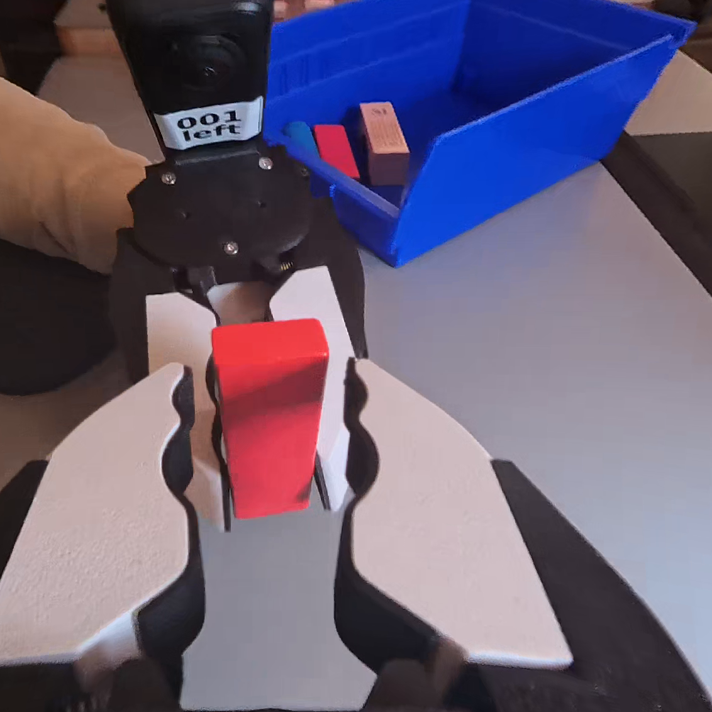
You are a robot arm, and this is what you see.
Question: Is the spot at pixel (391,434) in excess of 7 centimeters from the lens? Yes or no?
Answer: Yes

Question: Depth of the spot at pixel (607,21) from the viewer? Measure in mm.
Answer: 488 millimeters

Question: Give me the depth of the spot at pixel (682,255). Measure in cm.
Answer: 43.3 centimeters

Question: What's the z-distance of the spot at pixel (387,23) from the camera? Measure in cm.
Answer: 50.3 centimeters

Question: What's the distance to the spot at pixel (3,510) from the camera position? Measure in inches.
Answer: 2.8 inches

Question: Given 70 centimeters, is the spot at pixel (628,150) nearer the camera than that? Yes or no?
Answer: Yes

